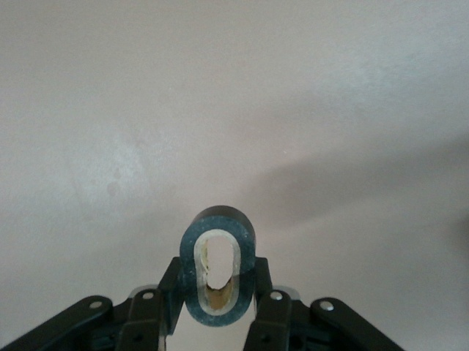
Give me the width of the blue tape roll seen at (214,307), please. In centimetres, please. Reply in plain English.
The blue tape roll seen at (214,307) measures 3.6 cm across.
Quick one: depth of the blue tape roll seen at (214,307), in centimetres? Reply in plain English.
The blue tape roll seen at (214,307) is at a depth of 14.7 cm.
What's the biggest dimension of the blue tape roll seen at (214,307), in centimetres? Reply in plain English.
Measured along its longest side, the blue tape roll seen at (214,307) is about 6.2 cm.
